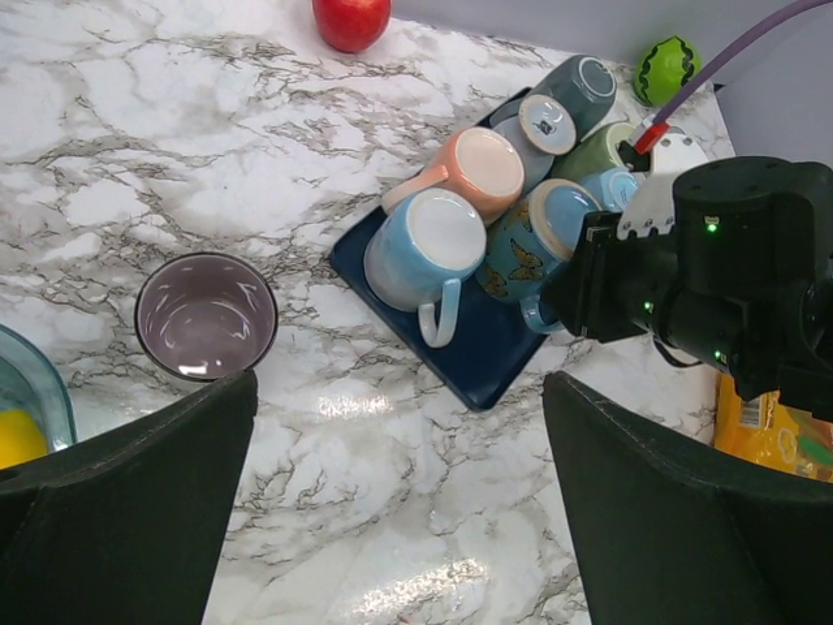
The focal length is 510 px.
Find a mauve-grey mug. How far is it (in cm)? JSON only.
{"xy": [206, 309], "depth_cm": 40.9}
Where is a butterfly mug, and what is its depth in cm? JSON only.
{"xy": [534, 240], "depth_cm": 43.5}
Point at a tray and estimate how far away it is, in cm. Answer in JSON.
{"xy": [492, 345], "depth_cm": 51.2}
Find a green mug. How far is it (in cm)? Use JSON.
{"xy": [594, 155], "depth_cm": 54.2}
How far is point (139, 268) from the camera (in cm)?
40.8
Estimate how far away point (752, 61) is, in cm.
79.4
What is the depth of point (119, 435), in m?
0.096
